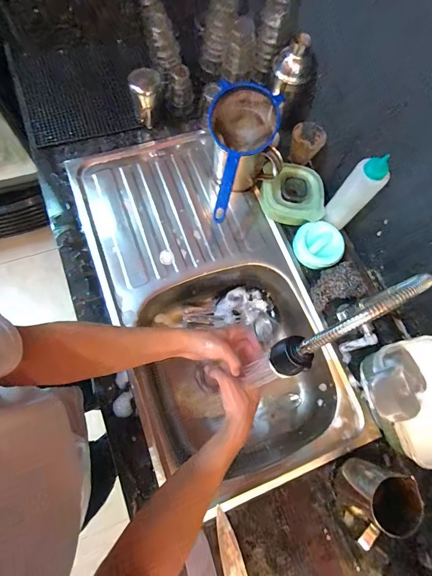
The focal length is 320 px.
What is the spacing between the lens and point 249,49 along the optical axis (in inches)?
27.46

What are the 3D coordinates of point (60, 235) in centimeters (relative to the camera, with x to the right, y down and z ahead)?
(-31.4, -10.6, 64.8)

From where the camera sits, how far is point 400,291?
34.7 centimetres

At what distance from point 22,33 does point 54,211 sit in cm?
49.5

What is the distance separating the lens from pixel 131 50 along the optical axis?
0.833 metres

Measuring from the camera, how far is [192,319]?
0.716 meters

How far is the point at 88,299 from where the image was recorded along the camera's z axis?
2.030 ft

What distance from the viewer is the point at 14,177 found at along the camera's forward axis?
4.022ft

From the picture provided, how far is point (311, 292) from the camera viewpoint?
0.650 metres

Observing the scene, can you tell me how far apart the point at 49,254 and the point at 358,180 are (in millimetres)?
1361

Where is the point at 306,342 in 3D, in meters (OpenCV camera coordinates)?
(0.110, 0.067, 0.390)

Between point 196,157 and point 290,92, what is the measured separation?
0.798ft

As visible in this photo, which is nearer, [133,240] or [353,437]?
[353,437]

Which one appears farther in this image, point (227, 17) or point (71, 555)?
point (227, 17)

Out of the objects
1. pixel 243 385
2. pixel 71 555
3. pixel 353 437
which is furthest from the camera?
pixel 353 437

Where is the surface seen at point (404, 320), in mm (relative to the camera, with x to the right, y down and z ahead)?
(374, 65, 634)

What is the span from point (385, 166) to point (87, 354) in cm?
55.8

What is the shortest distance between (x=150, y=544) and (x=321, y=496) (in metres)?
0.317

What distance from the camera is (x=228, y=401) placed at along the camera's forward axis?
0.512 metres

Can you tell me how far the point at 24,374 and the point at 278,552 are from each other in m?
0.490

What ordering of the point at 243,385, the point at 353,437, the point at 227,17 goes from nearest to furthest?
the point at 243,385, the point at 353,437, the point at 227,17

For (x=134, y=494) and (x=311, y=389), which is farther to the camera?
(x=311, y=389)

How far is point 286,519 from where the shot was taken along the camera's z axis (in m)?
0.542
